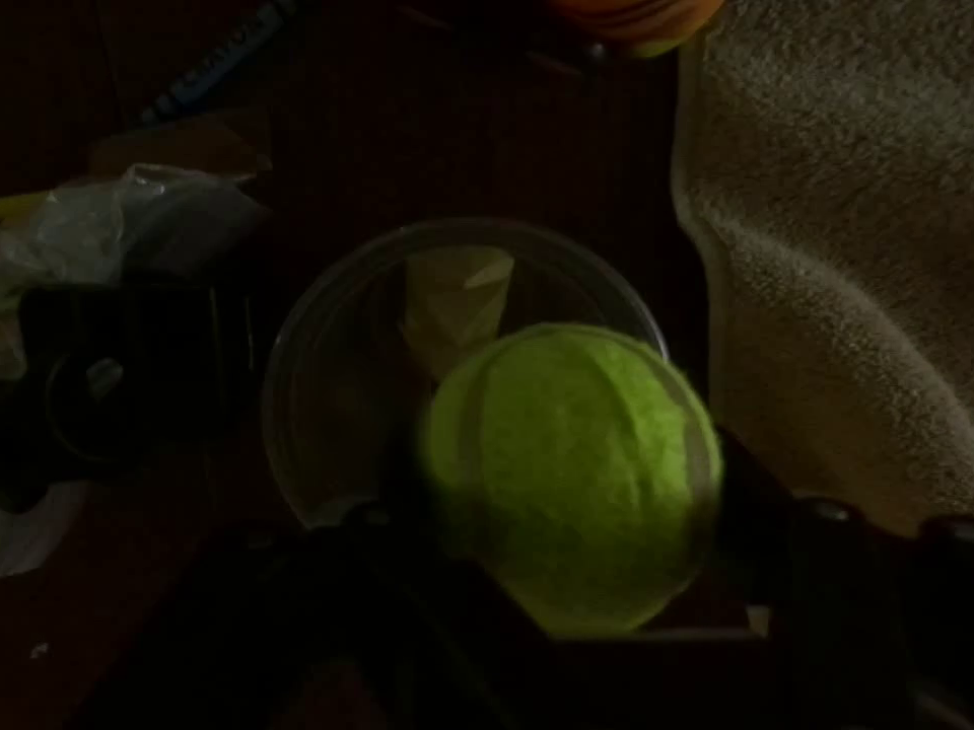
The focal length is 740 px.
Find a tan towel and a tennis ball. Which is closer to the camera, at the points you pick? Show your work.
Tan towel: pixel (872, 165), depth ≈ 24.8 cm
Tennis ball: pixel (569, 454), depth ≈ 13.5 cm
Depths: 13.5 < 24.8
Closer to the camera: tennis ball
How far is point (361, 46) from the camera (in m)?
0.245
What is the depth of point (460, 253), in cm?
21.7
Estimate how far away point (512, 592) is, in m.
0.139
